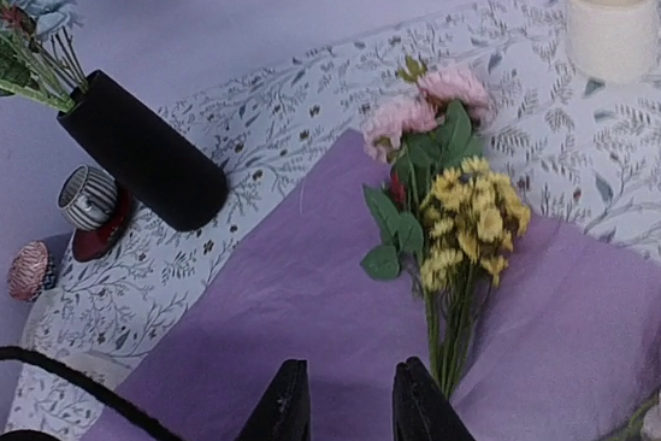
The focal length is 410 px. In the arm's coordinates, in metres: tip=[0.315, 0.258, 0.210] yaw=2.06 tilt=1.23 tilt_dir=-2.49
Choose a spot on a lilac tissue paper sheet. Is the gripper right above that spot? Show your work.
Lilac tissue paper sheet: pixel (579, 327)
Where the gripper would land: (475, 427)
Error right in the image: about 0.083 m
Error up in the image: about 0.052 m
Image right, in the arm's axes = (cos(yaw), sin(yaw)) = (cos(2.06), sin(2.06)) = (-0.470, 0.883)
Image up, in the arm's axes = (-sin(yaw), cos(yaw)) = (-0.883, -0.470)
Move = error right * image right + error up * image up = 0.083 * (-0.470, 0.883) + 0.052 * (-0.883, -0.470) = (-0.085, 0.049) m
New position = tip + move = (0.315, 0.258) + (-0.085, 0.049) = (0.230, 0.307) m
Length of the move = sqrt((-0.085)^2 + 0.049^2) = 0.098 m
Lined up (within 0.02 m)? 0.098 >= 0.02, so no
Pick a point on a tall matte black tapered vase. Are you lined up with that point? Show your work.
Tall matte black tapered vase: pixel (135, 146)
Where the gripper would land: (475, 427)
Error right in the image: about -0.266 m
Error up in the image: about 0.258 m
Image right, in the arm's axes = (cos(yaw), sin(yaw)) = (cos(2.06), sin(2.06)) = (-0.470, 0.883)
Image up, in the arm's axes = (-sin(yaw), cos(yaw)) = (-0.883, -0.470)
Move = error right * image right + error up * image up = -0.266 * (-0.470, 0.883) + 0.258 * (-0.883, -0.470) = (-0.103, -0.356) m
New position = tip + move = (0.315, 0.258) + (-0.103, -0.356) = (0.212, -0.098) m
Length of the move = sqrt((-0.103)^2 + (-0.356)^2) = 0.371 m
Lined up (within 0.02 m)? 0.371 >= 0.02, so no
